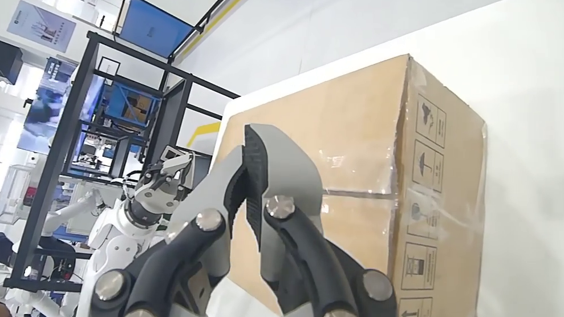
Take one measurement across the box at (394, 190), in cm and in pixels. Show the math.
Actual size ~ 27.0 cm
Edge pixels: (308, 87), (477, 291)
Size in the image = sqrt((477 - 308)**2 + (291 - 87)**2) = 265 px
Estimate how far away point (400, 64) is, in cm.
22.5
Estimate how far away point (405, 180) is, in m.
0.211
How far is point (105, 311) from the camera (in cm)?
6.3
